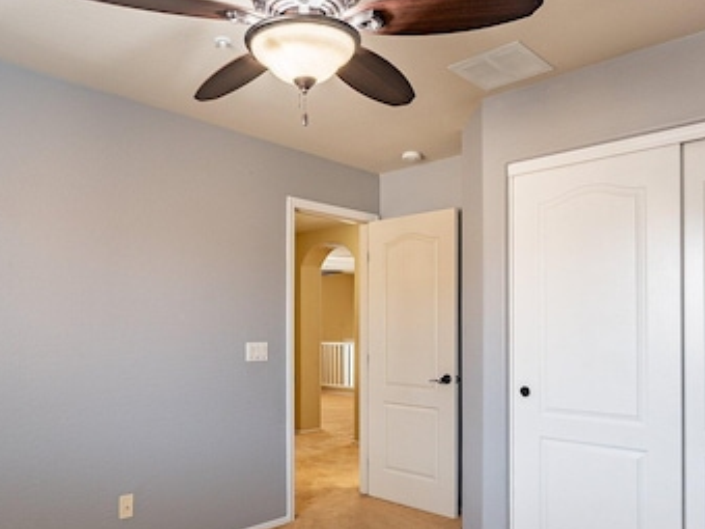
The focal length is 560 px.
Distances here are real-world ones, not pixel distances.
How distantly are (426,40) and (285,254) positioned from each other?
5.68 ft

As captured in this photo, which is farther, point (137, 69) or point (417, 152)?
point (417, 152)

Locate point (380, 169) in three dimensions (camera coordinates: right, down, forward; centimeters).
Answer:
(21, -72, 445)

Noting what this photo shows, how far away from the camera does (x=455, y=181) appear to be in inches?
163

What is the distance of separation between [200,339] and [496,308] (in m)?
1.70

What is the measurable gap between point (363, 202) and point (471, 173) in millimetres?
1250

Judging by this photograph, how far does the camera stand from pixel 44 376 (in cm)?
264

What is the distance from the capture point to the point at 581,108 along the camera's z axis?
2.79 metres

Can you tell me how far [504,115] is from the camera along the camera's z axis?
9.98 ft

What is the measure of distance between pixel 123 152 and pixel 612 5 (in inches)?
93.6

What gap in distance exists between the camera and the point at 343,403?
29.7 ft

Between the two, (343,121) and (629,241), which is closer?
(629,241)

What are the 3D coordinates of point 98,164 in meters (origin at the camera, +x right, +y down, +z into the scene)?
(-1.31, -0.50, 2.95)

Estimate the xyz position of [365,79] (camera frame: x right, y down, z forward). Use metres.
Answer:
(0.04, -0.60, 1.93)

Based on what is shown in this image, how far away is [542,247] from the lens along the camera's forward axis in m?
2.87

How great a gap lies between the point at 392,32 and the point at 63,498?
254 centimetres

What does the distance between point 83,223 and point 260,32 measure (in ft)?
5.70

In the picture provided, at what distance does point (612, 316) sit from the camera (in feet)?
8.61

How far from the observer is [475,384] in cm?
311

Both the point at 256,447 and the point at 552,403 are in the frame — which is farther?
the point at 256,447

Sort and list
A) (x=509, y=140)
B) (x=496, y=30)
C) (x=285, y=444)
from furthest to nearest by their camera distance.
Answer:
(x=285, y=444)
(x=509, y=140)
(x=496, y=30)

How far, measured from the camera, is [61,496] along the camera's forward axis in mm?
2619

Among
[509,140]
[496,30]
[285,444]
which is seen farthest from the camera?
[285,444]
